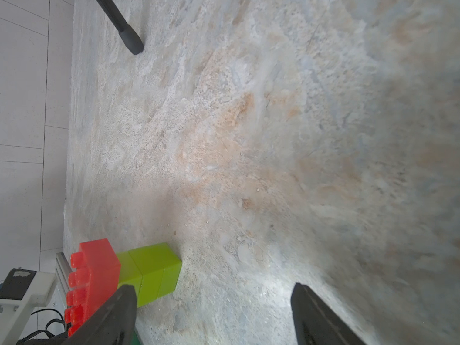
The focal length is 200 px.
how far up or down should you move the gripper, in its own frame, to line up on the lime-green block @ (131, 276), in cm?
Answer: 5.0 centimeters down
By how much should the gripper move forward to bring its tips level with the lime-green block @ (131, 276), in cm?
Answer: around 4.9 centimeters
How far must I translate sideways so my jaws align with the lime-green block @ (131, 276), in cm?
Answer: 6.5 centimeters left
